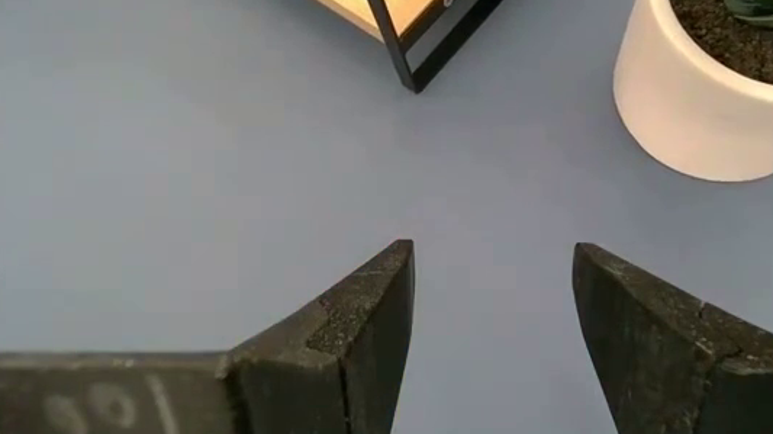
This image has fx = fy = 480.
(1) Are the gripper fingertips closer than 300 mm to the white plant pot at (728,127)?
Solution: Yes
